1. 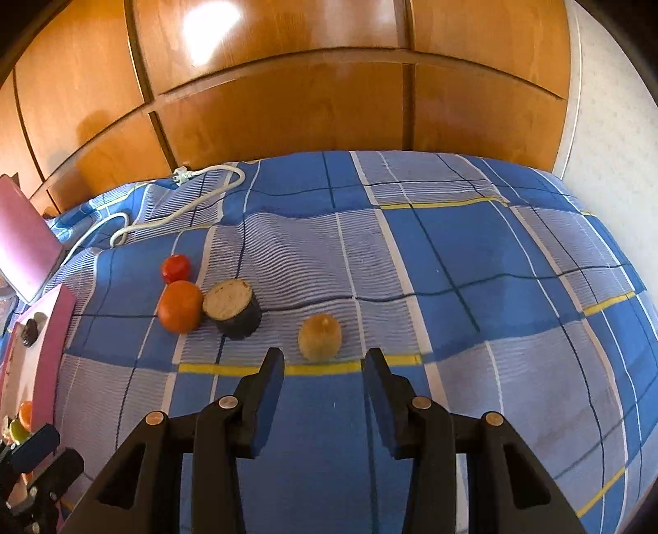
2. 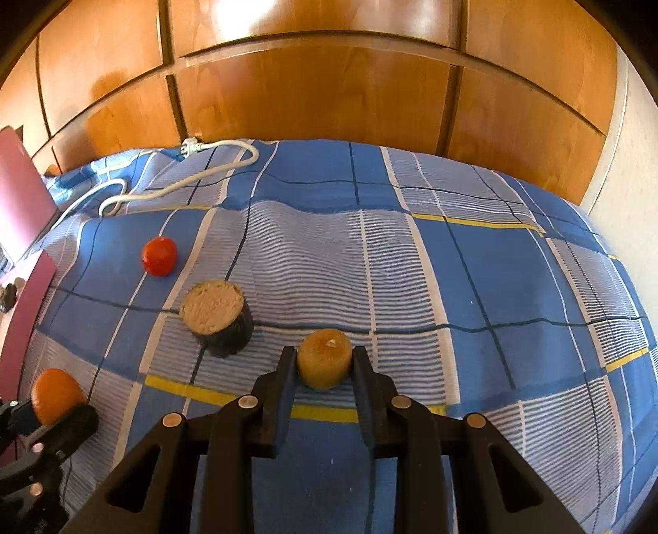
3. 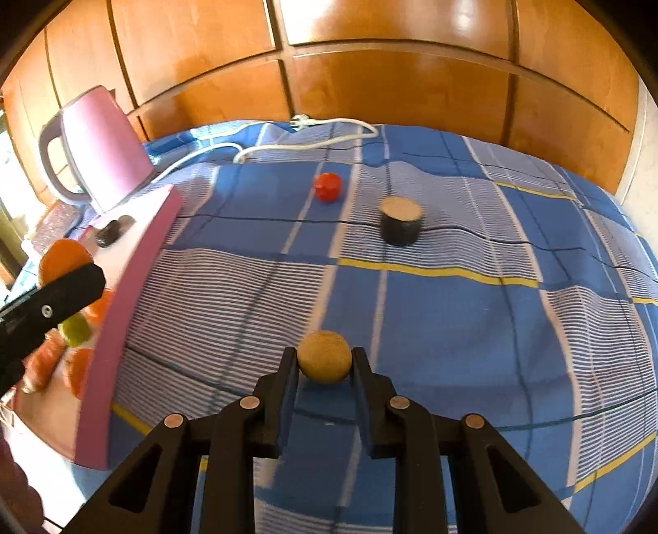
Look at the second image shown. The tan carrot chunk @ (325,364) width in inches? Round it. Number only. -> 1
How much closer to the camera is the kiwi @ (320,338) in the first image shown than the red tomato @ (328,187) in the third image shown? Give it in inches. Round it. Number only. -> 3
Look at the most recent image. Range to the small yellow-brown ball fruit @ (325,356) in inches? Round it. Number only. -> 4
